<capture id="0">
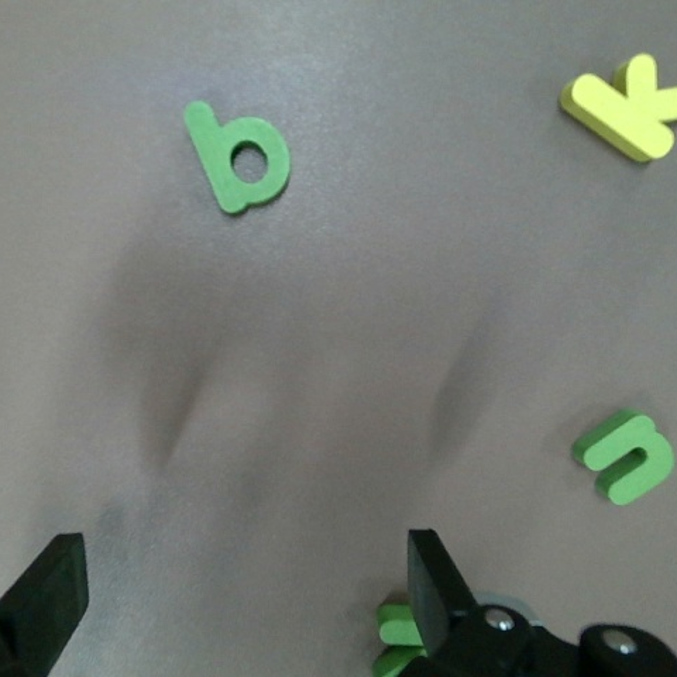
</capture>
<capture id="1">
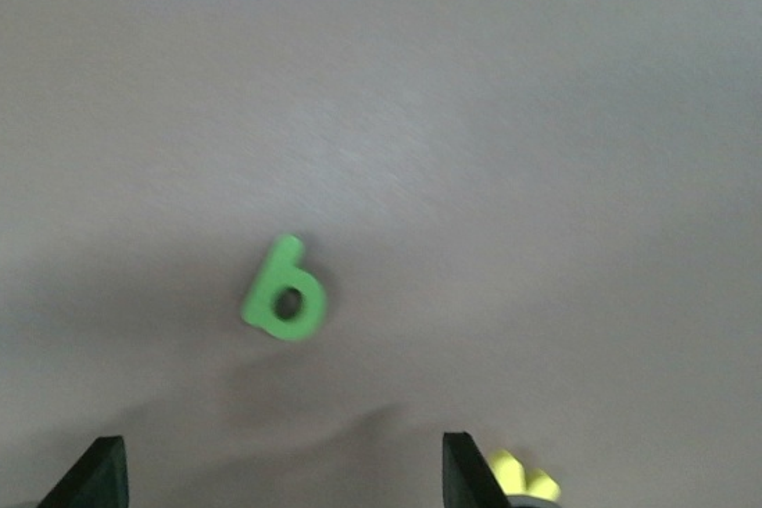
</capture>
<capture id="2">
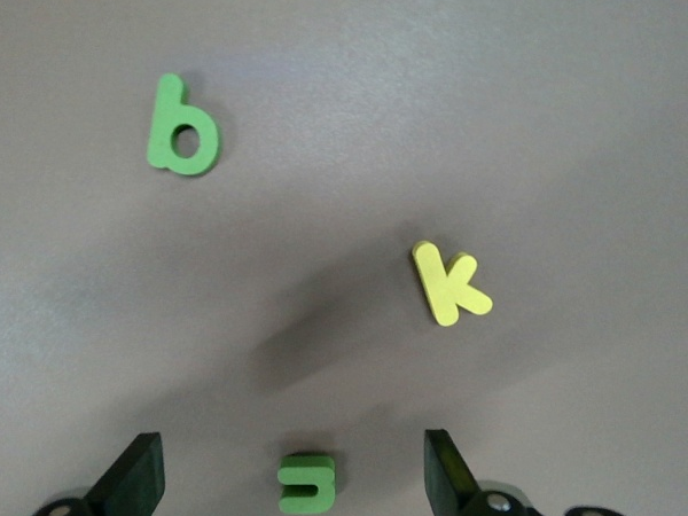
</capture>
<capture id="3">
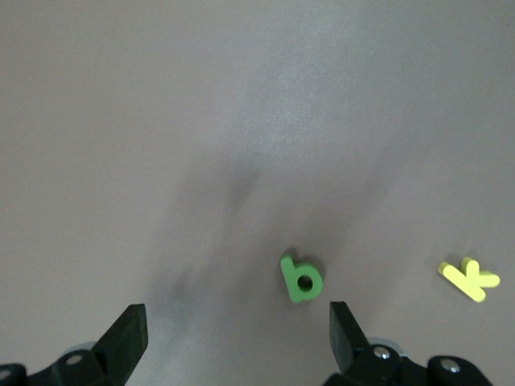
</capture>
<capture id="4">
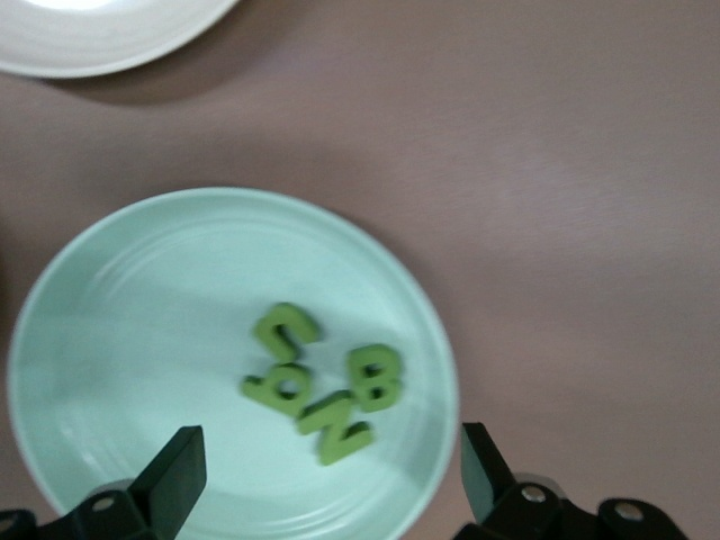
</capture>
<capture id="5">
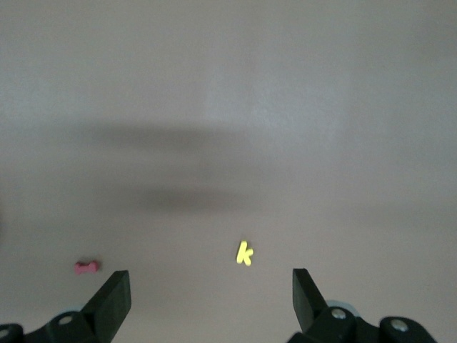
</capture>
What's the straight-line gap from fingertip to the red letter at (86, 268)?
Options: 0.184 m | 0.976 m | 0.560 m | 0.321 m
0.321 m
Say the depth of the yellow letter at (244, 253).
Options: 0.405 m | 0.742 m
0.405 m
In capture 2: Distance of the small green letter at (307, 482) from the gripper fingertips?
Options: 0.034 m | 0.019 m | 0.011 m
0.034 m
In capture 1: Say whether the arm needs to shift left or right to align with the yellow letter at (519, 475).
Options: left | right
right
